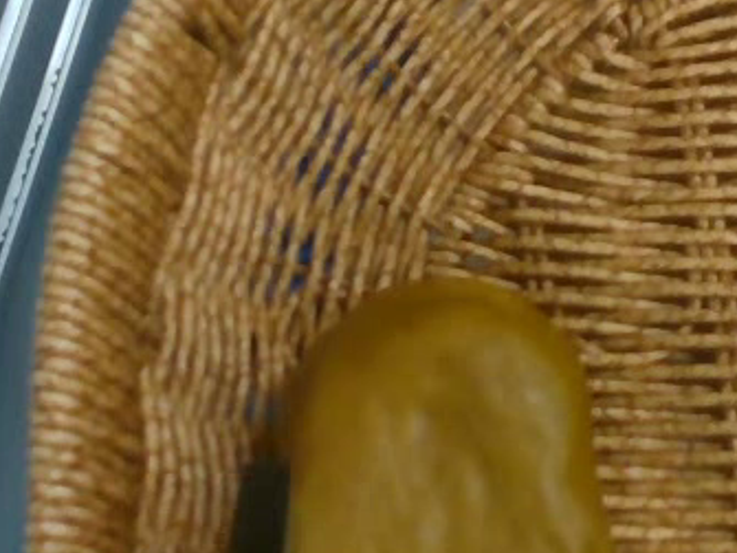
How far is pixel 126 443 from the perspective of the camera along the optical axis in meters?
0.206

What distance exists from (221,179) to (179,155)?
14 millimetres

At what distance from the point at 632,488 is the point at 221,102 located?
0.101m

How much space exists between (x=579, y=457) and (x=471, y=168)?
0.073m

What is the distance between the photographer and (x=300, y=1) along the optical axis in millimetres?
236

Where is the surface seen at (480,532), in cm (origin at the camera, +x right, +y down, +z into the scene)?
(1.7, 3.8, 20.1)

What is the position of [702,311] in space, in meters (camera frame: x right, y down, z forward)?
(0.062, 0.007, 0.248)

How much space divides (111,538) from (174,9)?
84 millimetres

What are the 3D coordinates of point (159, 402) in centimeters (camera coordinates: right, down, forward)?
(-3.4, 2.1, 21.8)

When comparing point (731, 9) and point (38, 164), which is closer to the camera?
point (731, 9)

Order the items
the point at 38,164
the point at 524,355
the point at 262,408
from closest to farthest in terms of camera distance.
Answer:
1. the point at 524,355
2. the point at 262,408
3. the point at 38,164

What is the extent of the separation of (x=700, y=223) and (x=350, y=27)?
0.249 feet

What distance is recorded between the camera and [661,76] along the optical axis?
0.854ft

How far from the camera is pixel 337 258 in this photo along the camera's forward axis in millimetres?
251

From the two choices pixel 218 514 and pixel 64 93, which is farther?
pixel 64 93

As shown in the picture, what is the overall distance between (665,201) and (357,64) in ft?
0.212

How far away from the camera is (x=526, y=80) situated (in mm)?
262

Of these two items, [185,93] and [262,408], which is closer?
[185,93]

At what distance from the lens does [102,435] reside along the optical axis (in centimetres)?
20.1

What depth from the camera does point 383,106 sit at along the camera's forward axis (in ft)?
0.835

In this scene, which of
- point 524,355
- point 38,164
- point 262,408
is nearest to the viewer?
point 524,355

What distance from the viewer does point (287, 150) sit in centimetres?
24.4

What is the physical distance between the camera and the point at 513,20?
0.855ft
